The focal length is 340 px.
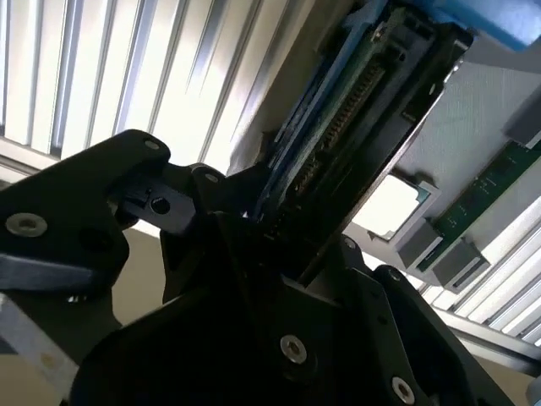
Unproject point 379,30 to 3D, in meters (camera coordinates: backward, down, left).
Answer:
(-0.090, -0.046, -0.030)

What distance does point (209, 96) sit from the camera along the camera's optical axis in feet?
0.753

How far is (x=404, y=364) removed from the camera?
7.3cm

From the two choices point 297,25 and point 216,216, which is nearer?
point 216,216

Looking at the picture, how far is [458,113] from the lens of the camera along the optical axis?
8.39 inches

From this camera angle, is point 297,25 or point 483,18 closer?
point 483,18

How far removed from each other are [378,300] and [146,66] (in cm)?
20.8

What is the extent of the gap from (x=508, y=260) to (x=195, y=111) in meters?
0.278

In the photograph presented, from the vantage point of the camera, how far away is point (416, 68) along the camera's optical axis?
8.7cm

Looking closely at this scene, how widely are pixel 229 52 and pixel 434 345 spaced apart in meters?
0.196

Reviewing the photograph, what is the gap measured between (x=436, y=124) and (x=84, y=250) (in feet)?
0.718

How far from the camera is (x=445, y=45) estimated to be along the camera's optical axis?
83mm

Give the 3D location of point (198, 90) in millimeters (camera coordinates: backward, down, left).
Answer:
(-228, -76, 48)

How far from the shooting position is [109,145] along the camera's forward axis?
10.1 centimetres

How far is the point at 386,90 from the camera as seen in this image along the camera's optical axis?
0.297 feet

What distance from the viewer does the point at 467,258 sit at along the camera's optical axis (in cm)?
24.5

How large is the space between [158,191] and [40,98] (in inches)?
7.83

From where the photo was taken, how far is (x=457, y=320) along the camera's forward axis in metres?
0.315

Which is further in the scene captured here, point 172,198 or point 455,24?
point 172,198

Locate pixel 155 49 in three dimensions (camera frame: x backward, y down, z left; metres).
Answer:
(-0.216, -0.099, 0.074)

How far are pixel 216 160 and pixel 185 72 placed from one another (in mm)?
65

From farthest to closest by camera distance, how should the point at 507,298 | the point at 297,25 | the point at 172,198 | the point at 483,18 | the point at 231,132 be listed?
1. the point at 507,298
2. the point at 231,132
3. the point at 297,25
4. the point at 172,198
5. the point at 483,18

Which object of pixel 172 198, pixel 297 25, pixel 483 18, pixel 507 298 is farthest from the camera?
pixel 507 298
